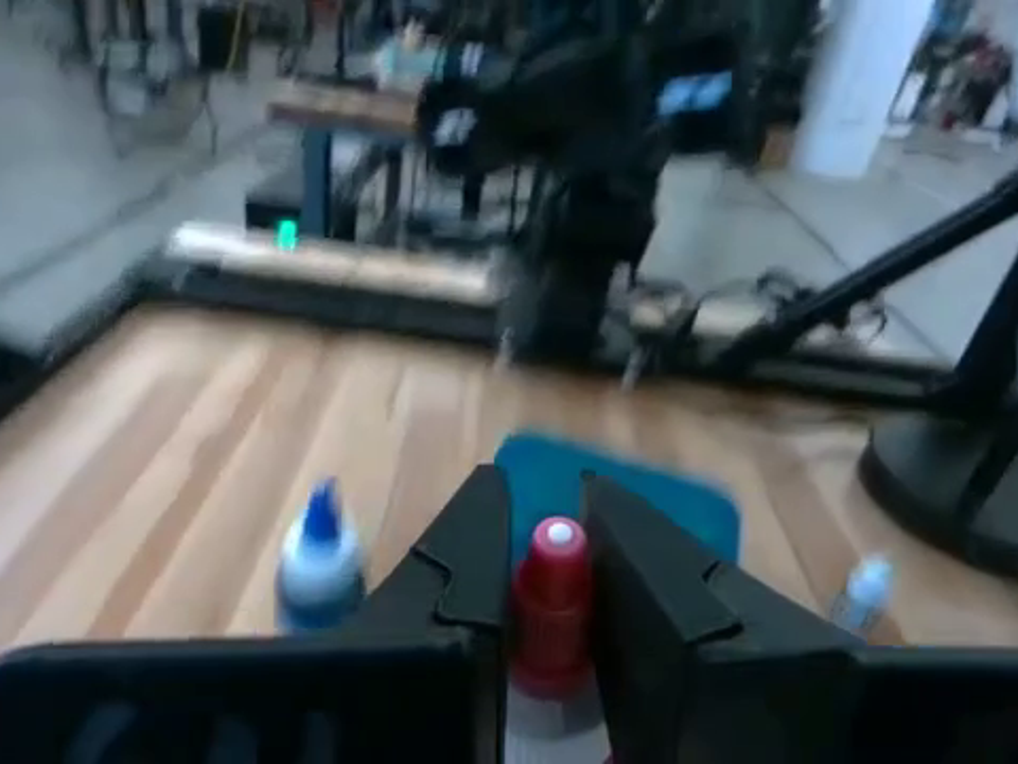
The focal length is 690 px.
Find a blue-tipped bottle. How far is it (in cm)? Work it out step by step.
Position in the image: (321, 586)
Opposite edges: (281, 554), (361, 554)
Size in the image = 361 − 281 = 80 px
Real size ≈ 2.8 cm
Distance from the camera = focal length × real size / size in the image = 690 × 2.8 / 80 = 24.1 cm
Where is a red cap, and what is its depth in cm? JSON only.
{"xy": [552, 580], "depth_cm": 8.5}
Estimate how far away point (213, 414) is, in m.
0.463
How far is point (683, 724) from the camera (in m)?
0.067
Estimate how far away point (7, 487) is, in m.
0.378
